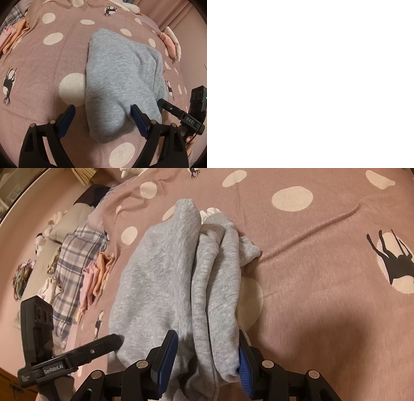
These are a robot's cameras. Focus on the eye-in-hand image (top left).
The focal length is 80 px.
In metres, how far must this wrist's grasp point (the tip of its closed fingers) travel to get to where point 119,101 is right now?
0.034

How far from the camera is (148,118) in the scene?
0.078 m

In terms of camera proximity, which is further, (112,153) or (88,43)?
(88,43)

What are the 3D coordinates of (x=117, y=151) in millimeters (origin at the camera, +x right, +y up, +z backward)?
(29, -139, -123)

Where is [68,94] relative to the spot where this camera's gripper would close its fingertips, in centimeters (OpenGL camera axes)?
(-6.7, 1.7, -1.1)

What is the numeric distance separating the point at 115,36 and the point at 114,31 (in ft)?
0.623

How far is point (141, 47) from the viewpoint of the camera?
0.567ft

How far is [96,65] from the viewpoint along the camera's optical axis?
4.87 inches

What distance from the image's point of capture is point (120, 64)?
12.6 centimetres

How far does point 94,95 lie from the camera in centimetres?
11.0

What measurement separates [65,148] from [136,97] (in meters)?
0.162

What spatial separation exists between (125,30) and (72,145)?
0.494m

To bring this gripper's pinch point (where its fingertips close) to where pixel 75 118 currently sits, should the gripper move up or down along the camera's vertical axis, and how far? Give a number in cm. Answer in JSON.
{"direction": "down", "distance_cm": 2.4}

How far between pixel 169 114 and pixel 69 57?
38.3 cm

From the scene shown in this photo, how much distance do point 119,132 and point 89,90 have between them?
76mm

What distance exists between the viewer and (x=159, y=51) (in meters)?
0.398

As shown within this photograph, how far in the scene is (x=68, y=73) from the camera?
15.9cm

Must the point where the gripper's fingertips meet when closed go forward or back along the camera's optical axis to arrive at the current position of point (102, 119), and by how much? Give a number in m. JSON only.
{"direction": "back", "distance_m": 0.029}

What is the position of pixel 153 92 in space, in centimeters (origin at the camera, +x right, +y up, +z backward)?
(11.6, -1.6, -16.3)

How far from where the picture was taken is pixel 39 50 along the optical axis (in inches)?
5.95

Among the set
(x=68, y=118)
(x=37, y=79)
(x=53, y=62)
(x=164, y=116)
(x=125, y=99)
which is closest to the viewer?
(x=68, y=118)

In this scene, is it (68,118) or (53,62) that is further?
(53,62)

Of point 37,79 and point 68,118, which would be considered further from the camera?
point 37,79

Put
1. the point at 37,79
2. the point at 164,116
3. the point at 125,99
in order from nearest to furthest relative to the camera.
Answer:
the point at 125,99 → the point at 37,79 → the point at 164,116

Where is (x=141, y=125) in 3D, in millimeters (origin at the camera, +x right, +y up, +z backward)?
(42, -45, -76)

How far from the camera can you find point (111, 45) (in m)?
0.140

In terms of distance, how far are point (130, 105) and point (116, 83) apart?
0.037m
